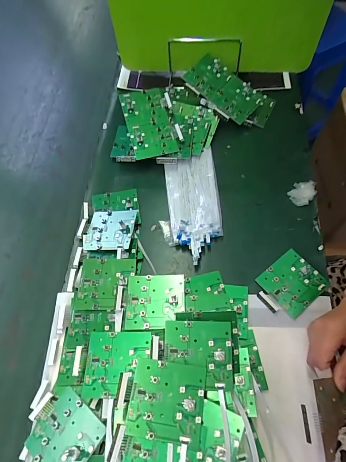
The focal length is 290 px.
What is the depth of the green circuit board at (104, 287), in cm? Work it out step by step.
Edge pixels: (73, 308), (135, 259)
Real size ≈ 11.3 cm
Size in pixels = √((135 − 73)² + (308 − 259)²) = 79 px
Distance from the camera = focal length × real size ÷ size in pixels = 290 × 11.3 ÷ 79 = 41.5 cm
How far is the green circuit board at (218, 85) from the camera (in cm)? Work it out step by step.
Edge pixels: (193, 66), (251, 113)
Real size ≈ 14.6 cm
Size in pixels = √((251 − 193)² + (113 − 66)²) = 75 px
Distance from the camera = focal length × real size ÷ size in pixels = 290 × 14.6 ÷ 75 = 56.5 cm
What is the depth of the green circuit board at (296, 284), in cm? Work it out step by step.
Edge pixels: (273, 262), (313, 302)
Real size ≈ 8.2 cm
Size in pixels = √((313 − 273)² + (302 − 262)²) = 57 px
Distance from the camera = focal length × real size ÷ size in pixels = 290 × 8.2 ÷ 57 = 41.7 cm
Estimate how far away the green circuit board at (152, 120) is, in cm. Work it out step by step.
Edge pixels: (139, 91), (157, 157)
Real size ≈ 12.8 cm
Size in pixels = √((157 − 139)² + (157 − 91)²) = 68 px
Distance from the camera = focal length × real size ÷ size in pixels = 290 × 12.8 ÷ 68 = 54.6 cm
